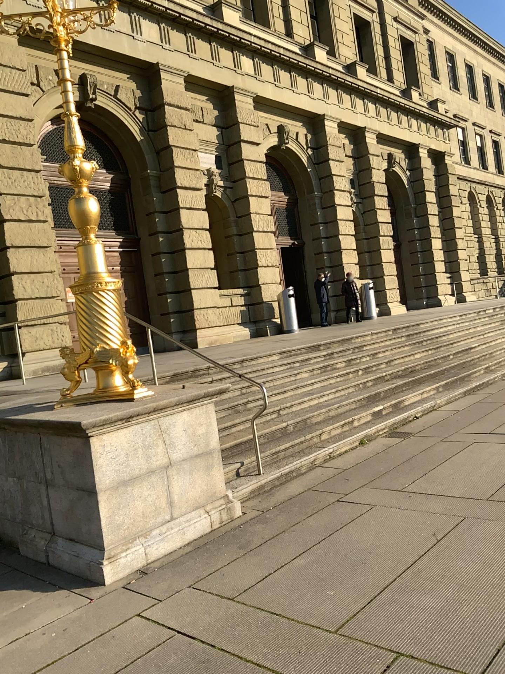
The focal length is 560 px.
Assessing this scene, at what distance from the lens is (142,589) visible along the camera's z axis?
3.67 metres

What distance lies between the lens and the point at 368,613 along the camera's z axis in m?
2.94

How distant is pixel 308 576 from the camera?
347 cm

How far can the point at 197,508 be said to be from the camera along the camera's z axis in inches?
179

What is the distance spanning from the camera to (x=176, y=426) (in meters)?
4.45

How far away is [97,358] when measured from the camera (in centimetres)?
464

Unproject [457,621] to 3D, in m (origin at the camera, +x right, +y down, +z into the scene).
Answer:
(1.02, 1.44, 2.77)

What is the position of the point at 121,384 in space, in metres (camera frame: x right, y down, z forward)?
(-1.08, 0.45, 4.63)

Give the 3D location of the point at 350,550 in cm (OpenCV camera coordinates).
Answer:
(66, 148, 376)

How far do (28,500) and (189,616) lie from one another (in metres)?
1.95

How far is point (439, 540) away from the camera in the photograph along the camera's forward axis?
373 cm

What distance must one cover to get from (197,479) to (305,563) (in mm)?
1260

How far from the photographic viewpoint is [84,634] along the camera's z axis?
10.4 ft

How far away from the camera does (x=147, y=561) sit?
13.5ft

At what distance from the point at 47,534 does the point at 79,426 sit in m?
1.08

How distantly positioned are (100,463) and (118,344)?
106cm
